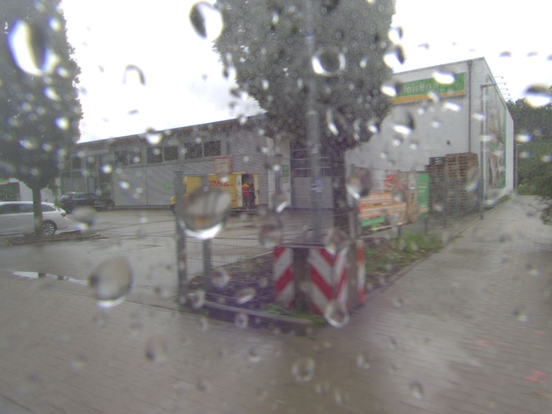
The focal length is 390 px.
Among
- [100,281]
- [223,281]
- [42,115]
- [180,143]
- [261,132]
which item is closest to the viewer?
[223,281]

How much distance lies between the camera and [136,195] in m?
39.4

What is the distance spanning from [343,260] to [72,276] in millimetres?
5702

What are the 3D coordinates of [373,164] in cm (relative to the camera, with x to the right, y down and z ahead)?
(632, -262, 2507)

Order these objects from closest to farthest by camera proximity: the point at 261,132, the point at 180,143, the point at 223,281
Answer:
the point at 223,281 → the point at 261,132 → the point at 180,143

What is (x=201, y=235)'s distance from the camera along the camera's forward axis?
5514 mm

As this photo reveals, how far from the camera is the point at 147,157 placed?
3817 cm

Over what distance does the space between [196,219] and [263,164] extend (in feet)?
82.6

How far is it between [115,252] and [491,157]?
21639mm

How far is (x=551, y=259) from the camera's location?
23.2 ft

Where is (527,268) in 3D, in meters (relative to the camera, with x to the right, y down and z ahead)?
(4.34, 1.02, 6.46)

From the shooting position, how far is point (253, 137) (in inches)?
1209

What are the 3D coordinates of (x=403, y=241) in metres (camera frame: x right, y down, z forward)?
(2.98, 0.77, 8.94)

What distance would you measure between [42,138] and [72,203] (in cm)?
2274

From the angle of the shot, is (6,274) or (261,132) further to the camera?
(261,132)

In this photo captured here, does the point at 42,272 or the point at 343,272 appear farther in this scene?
the point at 42,272

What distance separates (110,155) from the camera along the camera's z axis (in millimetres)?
41270

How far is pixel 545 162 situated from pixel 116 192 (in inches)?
1570

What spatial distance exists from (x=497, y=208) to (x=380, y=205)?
49.6 ft

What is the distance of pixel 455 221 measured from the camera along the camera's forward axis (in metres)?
14.3

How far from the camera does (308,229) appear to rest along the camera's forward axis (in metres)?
15.1

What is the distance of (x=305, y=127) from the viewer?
7956 millimetres

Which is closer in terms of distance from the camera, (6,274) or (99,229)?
(6,274)
